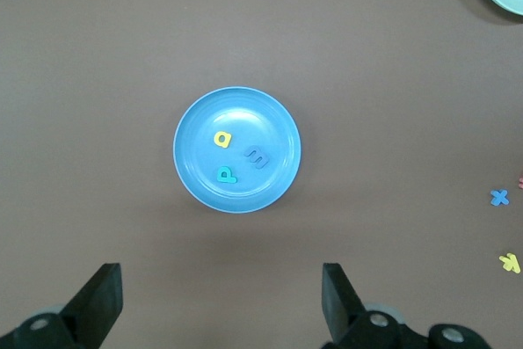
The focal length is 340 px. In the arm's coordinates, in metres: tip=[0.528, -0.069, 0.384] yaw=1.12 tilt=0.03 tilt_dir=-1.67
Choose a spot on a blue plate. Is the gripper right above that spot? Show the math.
Blue plate: pixel (236, 141)
Where the gripper would land: (245, 156)
Error right in the picture ≈ -0.013 m
Error up in the picture ≈ 0.024 m
Picture right, in the arm's axes = (cos(yaw), sin(yaw)) = (cos(1.12), sin(1.12)) = (0.436, 0.900)
Picture up, in the arm's axes = (-sin(yaw), cos(yaw)) = (-0.900, 0.436)
Move = error right · picture right + error up · picture up = -0.013 · (0.436, 0.900) + 0.024 · (-0.900, 0.436) = (-0.027, -0.001) m
Goal = tip + move = (0.528, -0.069) + (-0.027, -0.001) = (0.501, -0.070) m
Length of the move = √((-0.027)² + (-0.001)²) = 0.027 m
Lined up (within 0.02 m)? 0.027 ≥ 0.02, so no
